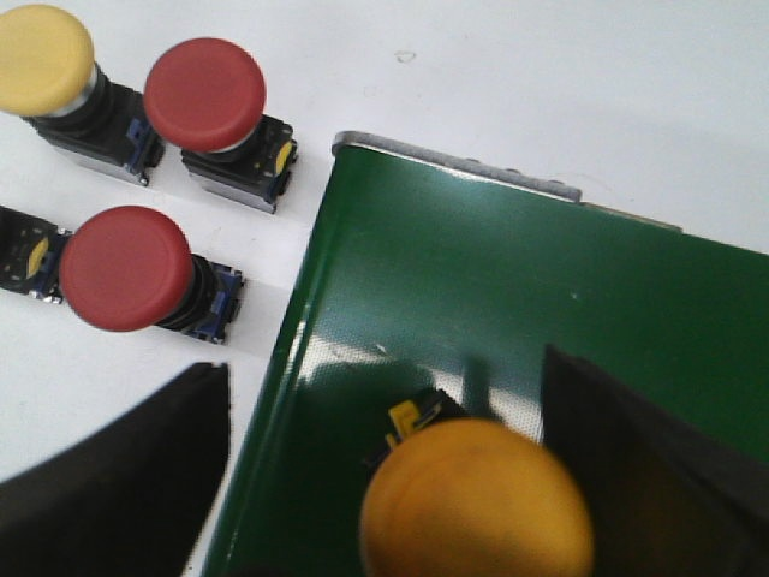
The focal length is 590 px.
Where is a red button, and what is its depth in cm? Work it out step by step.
Position in the image: (204, 90)
Edges: (144, 94), (264, 94)
Span in the image = 264 − 144 = 120 px
Physical span ≈ 3.7 cm
Distance = focal length × physical span ÷ span in the image = 590 × 3.7 ÷ 120 = 18.2 cm
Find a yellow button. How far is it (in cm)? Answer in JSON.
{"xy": [46, 47], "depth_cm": 18.7}
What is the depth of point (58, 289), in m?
0.239
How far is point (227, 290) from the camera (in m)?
0.225
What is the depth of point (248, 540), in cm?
16.4
